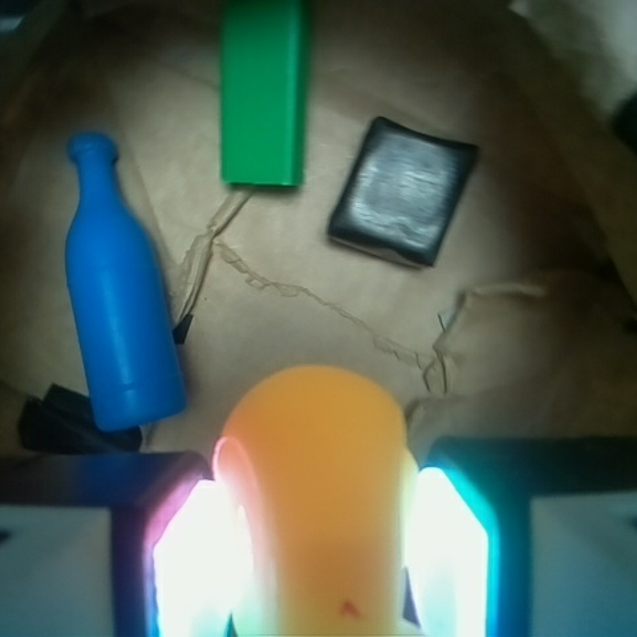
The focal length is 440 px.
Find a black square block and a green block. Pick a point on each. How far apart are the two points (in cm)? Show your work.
Black square block: pixel (404, 190), depth ≈ 15.4 cm
Green block: pixel (259, 85), depth ≈ 14.8 cm
Gap across the image ≈ 6.2 cm
Depth gap = 15.4 - 14.8 = 0.6 cm
Total distance = √(gap across the image² + depth gap²) = √(6.2² + 0.6²) = 6.2 cm
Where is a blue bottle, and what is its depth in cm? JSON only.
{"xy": [117, 299], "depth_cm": 15.1}
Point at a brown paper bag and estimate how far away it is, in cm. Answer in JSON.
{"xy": [336, 299], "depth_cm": 18.3}
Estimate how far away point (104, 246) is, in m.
0.15
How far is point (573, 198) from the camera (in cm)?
16.5
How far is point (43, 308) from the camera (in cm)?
18.4
